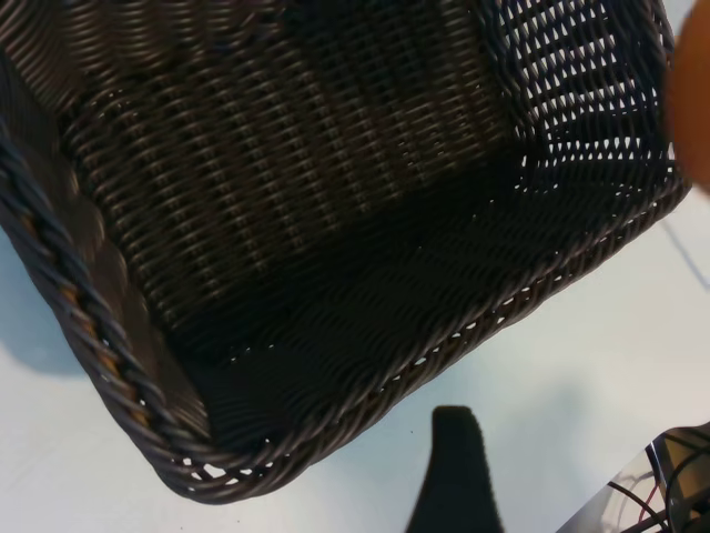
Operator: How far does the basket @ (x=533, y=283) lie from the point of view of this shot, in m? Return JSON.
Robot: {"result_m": 0.228}
